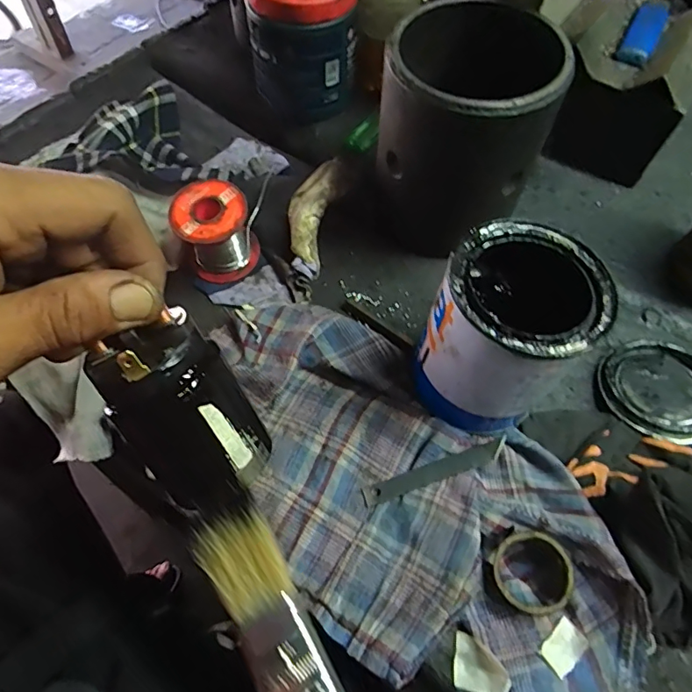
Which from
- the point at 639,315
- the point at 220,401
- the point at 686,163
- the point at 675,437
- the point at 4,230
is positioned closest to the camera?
the point at 4,230

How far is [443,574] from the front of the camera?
270 mm

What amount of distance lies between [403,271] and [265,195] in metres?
0.12

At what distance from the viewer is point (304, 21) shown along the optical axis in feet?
1.27

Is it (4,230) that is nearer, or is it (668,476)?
(4,230)

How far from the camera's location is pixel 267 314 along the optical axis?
1.142ft

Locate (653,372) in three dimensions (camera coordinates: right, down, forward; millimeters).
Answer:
(205, 18, 337)

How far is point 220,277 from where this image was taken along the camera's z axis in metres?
0.38

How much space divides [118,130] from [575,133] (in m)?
0.39

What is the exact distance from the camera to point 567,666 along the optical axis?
249 mm

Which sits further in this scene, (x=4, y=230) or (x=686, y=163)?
(x=686, y=163)

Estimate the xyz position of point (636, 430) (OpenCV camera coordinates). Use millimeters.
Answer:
(181, 53, 315)

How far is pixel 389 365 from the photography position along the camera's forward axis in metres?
0.34

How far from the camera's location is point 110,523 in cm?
99.4

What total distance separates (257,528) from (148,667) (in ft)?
1.09

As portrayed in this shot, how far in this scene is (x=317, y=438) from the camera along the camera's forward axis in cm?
31.4

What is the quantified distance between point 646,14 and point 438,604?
47.8 centimetres

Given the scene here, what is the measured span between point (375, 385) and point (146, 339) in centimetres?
17.3

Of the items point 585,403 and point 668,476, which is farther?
point 585,403

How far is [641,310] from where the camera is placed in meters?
0.37

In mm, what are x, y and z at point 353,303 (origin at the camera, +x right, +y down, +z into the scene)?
(6, -32, 376)

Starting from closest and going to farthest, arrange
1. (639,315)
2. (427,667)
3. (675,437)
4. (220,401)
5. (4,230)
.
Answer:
(4,230), (220,401), (427,667), (675,437), (639,315)

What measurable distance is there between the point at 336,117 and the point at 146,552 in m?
0.93
